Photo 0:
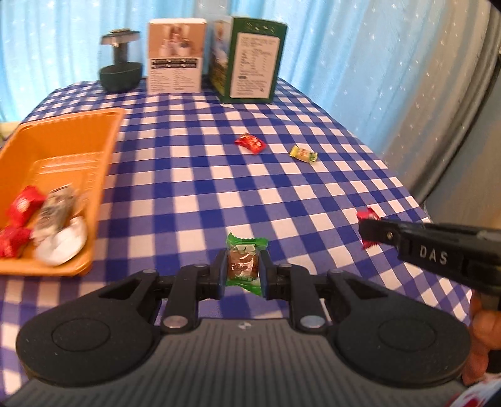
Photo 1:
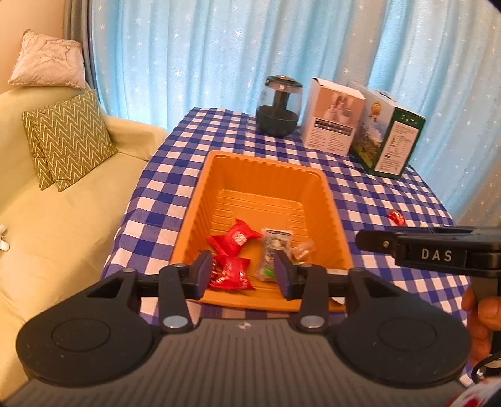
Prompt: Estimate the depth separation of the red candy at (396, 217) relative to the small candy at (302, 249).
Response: 10.0 centimetres

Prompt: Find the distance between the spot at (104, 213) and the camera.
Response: 77.0 centimetres

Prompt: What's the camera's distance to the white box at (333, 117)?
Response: 56.7 centimetres

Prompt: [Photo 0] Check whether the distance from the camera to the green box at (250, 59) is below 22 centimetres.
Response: No

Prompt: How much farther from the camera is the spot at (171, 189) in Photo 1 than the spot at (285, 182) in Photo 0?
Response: 6.9 centimetres

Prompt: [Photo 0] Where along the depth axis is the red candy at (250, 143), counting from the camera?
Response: 37.7 centimetres

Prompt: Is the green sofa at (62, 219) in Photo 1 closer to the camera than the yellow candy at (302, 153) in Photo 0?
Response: No

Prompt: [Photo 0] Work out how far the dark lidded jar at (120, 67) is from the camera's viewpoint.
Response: 47.3 centimetres

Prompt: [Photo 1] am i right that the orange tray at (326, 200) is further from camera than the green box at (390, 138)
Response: No

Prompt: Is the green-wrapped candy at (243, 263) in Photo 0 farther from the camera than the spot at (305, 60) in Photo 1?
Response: No

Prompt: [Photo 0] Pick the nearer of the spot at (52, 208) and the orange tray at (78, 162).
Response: The spot at (52, 208)

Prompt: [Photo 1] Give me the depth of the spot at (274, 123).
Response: 62.4 centimetres

